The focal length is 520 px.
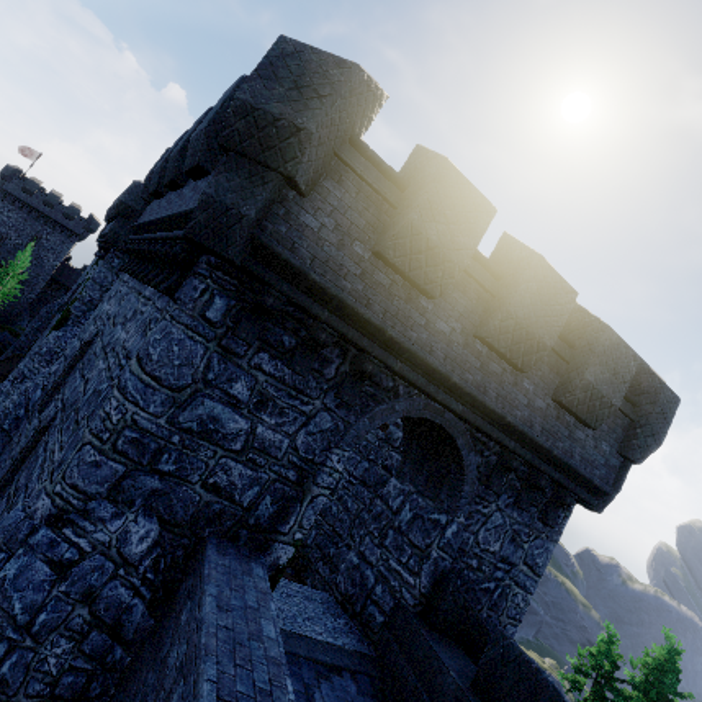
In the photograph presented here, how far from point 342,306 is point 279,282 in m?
1.06

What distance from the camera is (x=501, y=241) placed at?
986 cm

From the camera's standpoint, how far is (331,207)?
7.52 metres

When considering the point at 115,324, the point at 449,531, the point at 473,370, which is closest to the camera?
the point at 473,370

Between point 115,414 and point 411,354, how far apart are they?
4413 millimetres

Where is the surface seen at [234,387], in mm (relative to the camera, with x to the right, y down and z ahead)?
(-1683, 493, 7889)

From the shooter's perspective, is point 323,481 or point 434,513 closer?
point 323,481

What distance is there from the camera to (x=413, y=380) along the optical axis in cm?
883

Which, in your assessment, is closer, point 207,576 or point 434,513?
point 207,576

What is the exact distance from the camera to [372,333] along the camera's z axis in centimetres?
829

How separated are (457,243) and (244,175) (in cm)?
335

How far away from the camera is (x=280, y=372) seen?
8.17 metres

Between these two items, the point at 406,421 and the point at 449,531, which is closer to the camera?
the point at 449,531

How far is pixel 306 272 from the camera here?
24.5 ft

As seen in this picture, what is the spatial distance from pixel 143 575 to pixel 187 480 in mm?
1292

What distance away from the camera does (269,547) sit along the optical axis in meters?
8.50

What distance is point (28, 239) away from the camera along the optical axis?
218 ft

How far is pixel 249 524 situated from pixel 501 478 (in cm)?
507

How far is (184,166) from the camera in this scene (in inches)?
389

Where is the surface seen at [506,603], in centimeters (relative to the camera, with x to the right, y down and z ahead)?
(332, 527, 1149)

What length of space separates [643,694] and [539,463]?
123 feet

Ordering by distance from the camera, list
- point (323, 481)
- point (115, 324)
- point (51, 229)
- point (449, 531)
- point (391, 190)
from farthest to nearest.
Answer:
1. point (51, 229)
2. point (115, 324)
3. point (449, 531)
4. point (323, 481)
5. point (391, 190)

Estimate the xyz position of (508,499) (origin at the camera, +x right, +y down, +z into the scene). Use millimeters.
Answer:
(3269, 3028, 10993)
